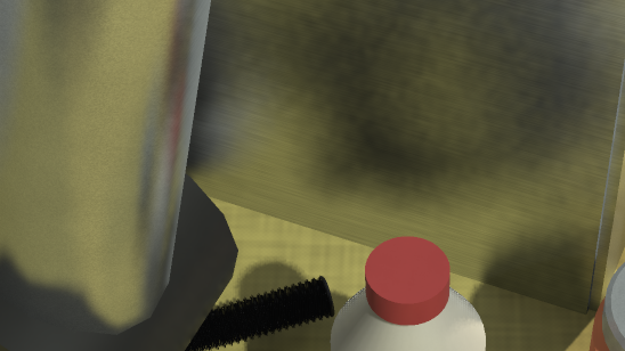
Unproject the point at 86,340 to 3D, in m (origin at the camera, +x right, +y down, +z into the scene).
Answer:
(-0.068, 0.049, 0.454)

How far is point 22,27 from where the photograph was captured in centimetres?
34.4

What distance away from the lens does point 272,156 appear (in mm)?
701

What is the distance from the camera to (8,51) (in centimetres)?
35.5

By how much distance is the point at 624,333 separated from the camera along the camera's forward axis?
0.54m

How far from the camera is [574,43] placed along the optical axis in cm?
57.1

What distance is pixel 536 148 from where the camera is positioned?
0.62 m

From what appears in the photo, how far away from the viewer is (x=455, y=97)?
62.0cm

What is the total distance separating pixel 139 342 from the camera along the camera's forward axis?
468mm

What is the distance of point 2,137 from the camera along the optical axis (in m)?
0.38
